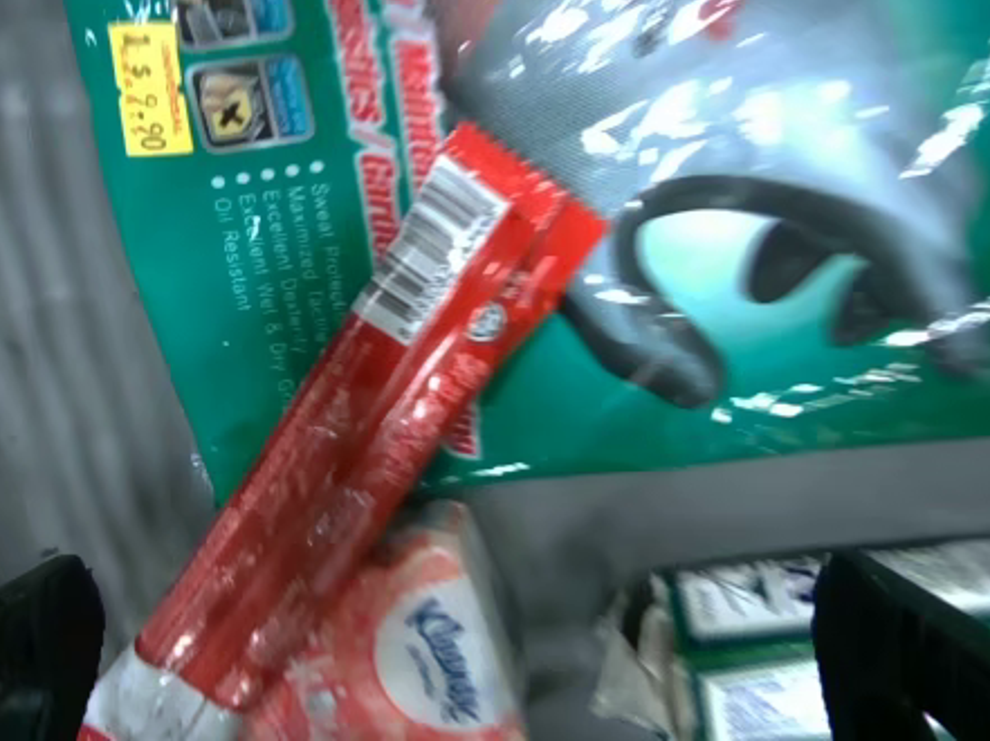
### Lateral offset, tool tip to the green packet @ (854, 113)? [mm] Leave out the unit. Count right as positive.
+69

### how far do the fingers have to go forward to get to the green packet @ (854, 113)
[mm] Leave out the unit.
60

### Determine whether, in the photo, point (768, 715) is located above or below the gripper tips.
below

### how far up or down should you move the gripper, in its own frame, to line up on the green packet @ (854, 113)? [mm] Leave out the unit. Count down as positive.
-52

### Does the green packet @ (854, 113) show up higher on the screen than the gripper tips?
yes

